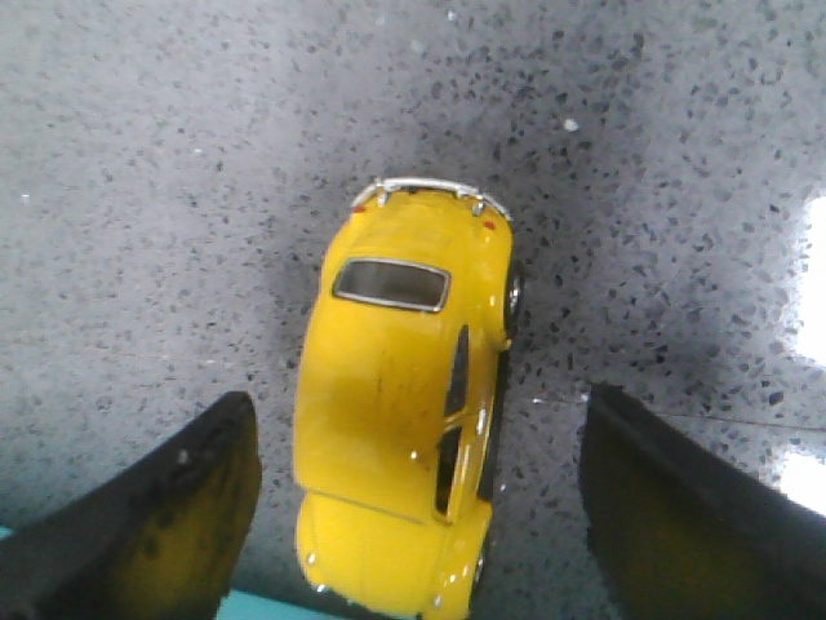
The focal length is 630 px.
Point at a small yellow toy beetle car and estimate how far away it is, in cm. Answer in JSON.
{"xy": [411, 328], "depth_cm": 13.2}
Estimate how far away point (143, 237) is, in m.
0.201
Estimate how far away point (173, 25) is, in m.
0.190
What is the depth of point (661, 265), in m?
0.147
